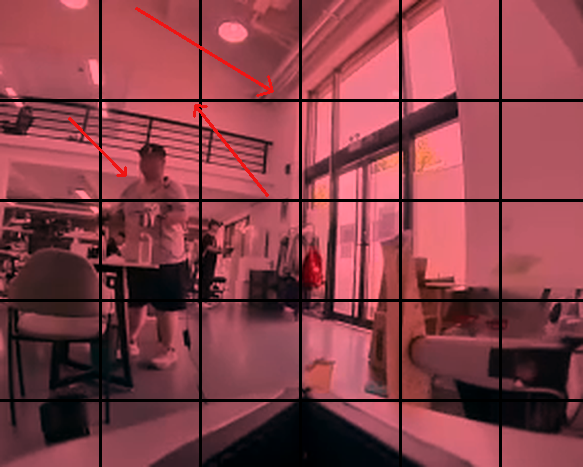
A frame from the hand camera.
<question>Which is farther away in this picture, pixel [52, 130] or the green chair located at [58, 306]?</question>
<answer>pixel [52, 130]</answer>
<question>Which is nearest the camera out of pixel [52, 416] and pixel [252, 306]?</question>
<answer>pixel [52, 416]</answer>
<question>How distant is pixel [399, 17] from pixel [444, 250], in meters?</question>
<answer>3.55 m</answer>
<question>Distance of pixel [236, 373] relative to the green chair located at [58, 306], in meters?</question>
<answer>1.41 m</answer>
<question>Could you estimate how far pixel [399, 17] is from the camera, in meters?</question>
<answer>3.95 m</answer>
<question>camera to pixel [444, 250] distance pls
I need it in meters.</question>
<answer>3.15 m</answer>
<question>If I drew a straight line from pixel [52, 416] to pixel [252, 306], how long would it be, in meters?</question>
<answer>6.11 m</answer>
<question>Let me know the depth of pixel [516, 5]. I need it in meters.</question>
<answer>2.08 m</answer>
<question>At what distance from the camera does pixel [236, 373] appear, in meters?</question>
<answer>2.15 m</answer>
